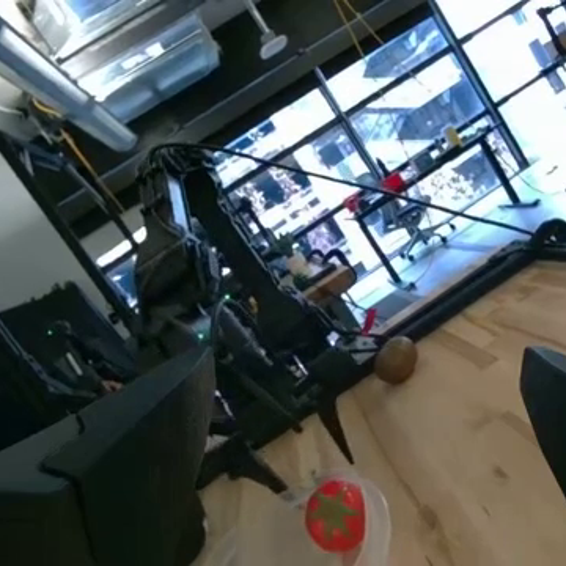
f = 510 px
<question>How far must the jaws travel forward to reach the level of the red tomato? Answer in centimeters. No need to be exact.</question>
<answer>22 centimeters.</answer>
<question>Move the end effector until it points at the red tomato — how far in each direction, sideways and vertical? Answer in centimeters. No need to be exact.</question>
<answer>Left: 1 centimeter, down: 26 centimeters.</answer>
